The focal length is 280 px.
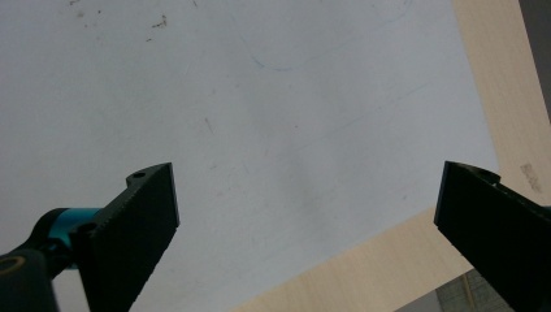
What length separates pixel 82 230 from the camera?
0.201 feet

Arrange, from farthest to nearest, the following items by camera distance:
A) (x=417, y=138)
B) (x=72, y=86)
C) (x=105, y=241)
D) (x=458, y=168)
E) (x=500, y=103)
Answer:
(x=500, y=103)
(x=417, y=138)
(x=72, y=86)
(x=458, y=168)
(x=105, y=241)

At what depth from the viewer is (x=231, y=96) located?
0.263m

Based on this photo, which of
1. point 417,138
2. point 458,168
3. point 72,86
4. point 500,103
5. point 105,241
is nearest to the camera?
point 105,241

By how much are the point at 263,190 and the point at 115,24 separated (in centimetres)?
19.8

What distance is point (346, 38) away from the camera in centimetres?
26.9

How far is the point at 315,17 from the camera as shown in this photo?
10.33 inches

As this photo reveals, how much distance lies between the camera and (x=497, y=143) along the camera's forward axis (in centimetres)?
32.6

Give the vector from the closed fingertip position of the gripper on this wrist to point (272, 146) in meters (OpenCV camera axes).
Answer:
(-0.012, -0.016, 0.163)

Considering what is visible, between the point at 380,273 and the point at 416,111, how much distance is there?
0.190 m

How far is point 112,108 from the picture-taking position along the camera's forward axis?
251 mm

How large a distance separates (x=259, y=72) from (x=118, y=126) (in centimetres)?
13.7

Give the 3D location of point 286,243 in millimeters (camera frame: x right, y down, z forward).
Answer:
(12, 91, 293)

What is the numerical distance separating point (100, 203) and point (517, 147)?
1.507ft

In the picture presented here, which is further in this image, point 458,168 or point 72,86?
point 72,86

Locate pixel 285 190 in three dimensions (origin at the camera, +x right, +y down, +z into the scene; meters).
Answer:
(0.010, 0.035, 0.284)

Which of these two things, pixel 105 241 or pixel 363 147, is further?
pixel 363 147

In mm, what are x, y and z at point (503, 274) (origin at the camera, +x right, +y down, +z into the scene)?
(60, 31, 73)

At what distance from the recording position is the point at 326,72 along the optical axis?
0.272 metres

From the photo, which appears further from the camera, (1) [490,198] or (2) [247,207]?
(2) [247,207]

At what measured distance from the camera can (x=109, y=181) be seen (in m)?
0.260

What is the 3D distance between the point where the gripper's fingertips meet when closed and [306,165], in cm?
17.2

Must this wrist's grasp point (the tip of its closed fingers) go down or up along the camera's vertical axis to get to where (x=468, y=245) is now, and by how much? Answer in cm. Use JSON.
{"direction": "down", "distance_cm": 2.1}

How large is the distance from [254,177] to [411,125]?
171 mm

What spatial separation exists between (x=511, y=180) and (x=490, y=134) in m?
0.076

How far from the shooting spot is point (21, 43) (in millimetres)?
235

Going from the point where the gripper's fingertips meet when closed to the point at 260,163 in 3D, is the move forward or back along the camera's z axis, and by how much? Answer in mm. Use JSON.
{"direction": "forward", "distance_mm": 164}
